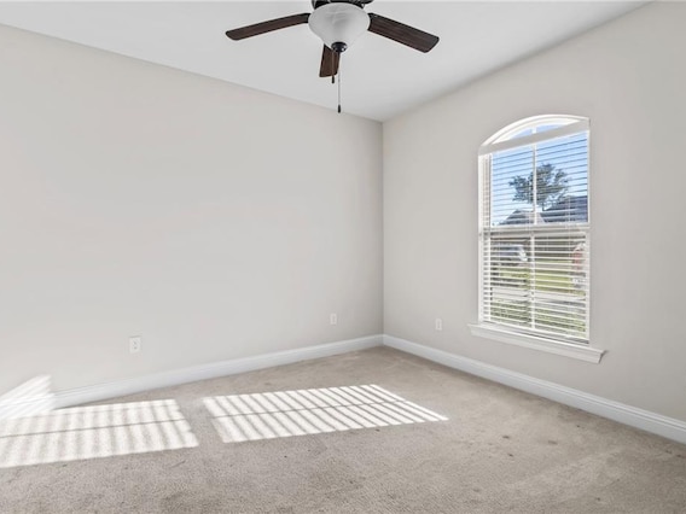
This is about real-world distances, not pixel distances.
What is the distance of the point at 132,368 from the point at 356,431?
1.84 m

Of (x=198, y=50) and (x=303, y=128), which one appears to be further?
(x=303, y=128)

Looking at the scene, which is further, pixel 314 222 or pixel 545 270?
pixel 314 222

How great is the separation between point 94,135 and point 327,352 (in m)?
2.84

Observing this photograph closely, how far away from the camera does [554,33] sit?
268 centimetres

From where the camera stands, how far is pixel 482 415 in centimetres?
265

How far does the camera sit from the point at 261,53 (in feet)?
9.58

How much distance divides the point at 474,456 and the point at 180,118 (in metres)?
3.23

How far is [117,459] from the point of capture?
206cm

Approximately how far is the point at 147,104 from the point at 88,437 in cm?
241

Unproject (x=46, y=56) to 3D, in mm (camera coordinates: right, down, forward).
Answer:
(-2066, -1401, 2650)

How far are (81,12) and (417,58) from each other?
2302 millimetres

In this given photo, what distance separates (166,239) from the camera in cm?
313

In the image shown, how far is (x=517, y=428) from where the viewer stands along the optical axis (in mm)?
2457

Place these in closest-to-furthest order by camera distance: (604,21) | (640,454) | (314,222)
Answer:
1. (640,454)
2. (604,21)
3. (314,222)

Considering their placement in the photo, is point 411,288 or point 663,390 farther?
point 411,288

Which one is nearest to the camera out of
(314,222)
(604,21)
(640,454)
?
(640,454)

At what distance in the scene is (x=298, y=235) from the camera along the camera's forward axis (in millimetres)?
3900

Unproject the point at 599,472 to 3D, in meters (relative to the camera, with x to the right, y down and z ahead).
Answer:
(1.30, 1.10, 1.99)

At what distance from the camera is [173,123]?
10.3ft

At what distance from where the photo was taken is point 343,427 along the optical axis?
8.16ft

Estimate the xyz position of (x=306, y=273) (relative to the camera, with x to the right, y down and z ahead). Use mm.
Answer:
(-380, 167, 3952)

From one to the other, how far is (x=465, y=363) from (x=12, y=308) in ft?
11.6
